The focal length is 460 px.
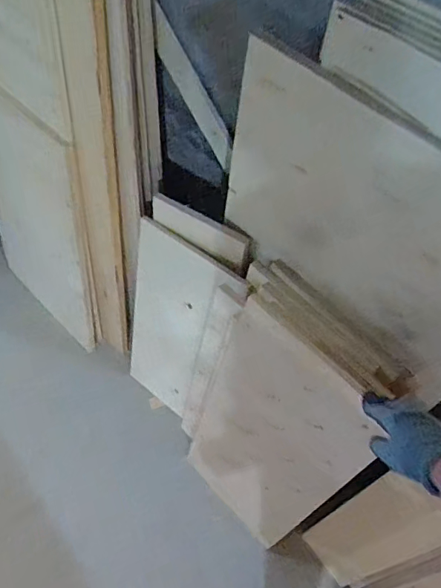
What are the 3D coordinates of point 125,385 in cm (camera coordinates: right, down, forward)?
(-27.0, 26.2, 131.7)

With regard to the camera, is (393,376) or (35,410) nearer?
(393,376)

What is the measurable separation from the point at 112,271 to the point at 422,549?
0.86 meters

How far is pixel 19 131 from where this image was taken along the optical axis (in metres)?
1.02

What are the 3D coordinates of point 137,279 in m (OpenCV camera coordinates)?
(-0.199, -0.035, 1.107)

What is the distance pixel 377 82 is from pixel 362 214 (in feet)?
0.57

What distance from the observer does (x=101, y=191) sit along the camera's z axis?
0.93m

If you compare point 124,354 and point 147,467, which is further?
point 124,354

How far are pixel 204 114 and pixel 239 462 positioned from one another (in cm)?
74.9

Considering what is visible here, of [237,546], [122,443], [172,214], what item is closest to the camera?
[172,214]

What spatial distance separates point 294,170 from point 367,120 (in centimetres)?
15.7

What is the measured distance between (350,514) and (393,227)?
0.64 m

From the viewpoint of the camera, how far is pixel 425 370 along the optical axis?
28.49 inches

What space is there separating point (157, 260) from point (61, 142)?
311 millimetres

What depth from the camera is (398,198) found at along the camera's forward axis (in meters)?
0.60

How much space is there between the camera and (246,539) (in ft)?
3.65

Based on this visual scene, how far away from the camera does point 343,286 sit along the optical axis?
0.74 meters

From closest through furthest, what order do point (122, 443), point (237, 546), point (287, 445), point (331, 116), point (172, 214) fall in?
1. point (331, 116)
2. point (287, 445)
3. point (172, 214)
4. point (237, 546)
5. point (122, 443)

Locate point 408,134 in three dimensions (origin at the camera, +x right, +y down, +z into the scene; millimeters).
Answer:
(218, -185, 535)

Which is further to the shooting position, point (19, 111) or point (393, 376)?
point (19, 111)

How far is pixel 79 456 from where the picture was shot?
1.28m

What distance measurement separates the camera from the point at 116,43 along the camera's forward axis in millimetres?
706

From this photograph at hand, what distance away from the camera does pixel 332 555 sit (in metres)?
1.05
